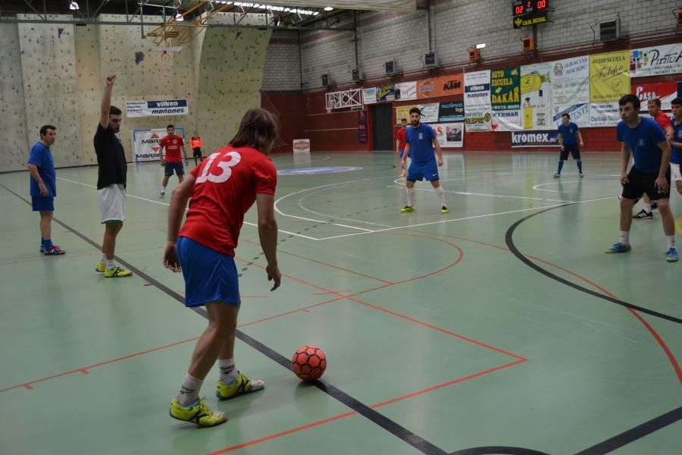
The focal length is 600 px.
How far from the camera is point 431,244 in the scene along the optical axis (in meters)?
8.84

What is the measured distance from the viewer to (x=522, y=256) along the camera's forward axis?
25.5 feet

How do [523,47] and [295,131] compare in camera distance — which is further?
[295,131]

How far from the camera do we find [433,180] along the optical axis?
12.0 meters

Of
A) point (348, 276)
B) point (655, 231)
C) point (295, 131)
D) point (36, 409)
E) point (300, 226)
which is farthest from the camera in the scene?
point (295, 131)

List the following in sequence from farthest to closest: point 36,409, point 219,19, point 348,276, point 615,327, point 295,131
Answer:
point 295,131 > point 219,19 > point 348,276 > point 615,327 > point 36,409

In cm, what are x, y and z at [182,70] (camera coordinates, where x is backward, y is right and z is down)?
(-3838, -1018, -1003)

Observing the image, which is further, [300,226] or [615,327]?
[300,226]

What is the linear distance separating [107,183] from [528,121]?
2500cm

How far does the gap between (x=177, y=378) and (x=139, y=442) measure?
3.04ft

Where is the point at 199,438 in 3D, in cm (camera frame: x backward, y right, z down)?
(-352, -83, 124)

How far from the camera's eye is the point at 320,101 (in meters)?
43.8

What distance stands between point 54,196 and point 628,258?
27.4 ft

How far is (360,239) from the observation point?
951cm

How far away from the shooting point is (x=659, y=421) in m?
3.45

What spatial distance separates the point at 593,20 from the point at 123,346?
25860mm

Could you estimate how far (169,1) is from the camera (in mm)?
35250

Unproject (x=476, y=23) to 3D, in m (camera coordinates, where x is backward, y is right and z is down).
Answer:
(-30.66, 6.93, -10.46)

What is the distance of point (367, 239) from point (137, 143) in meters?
31.8

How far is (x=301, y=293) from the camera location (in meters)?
6.54

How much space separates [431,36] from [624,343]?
102 ft

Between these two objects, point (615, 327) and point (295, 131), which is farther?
point (295, 131)

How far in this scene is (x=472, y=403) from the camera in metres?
3.77
